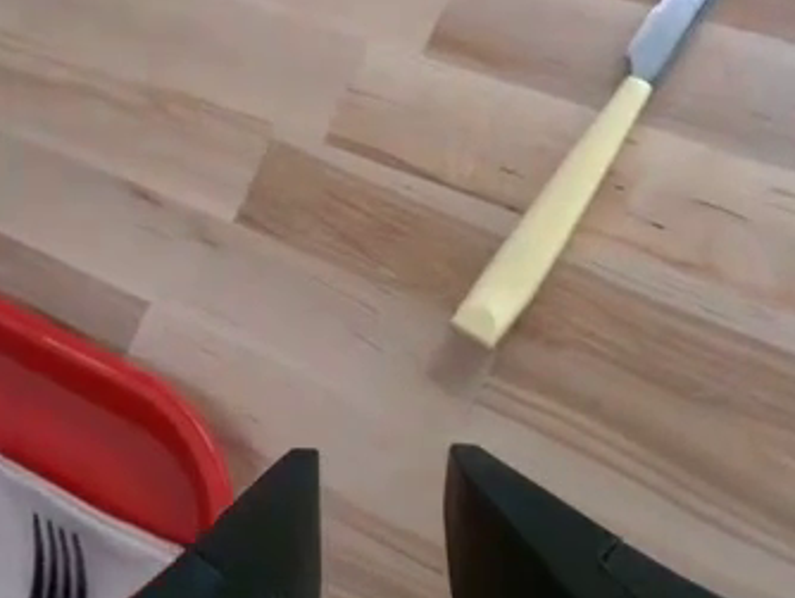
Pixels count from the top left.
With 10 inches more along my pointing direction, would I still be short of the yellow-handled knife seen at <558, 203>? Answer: nope
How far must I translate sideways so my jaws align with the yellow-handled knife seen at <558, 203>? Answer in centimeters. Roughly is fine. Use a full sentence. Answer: The left/right displacement of the yellow-handled knife seen at <558, 203> relative to the tool tip is 8 centimeters right.
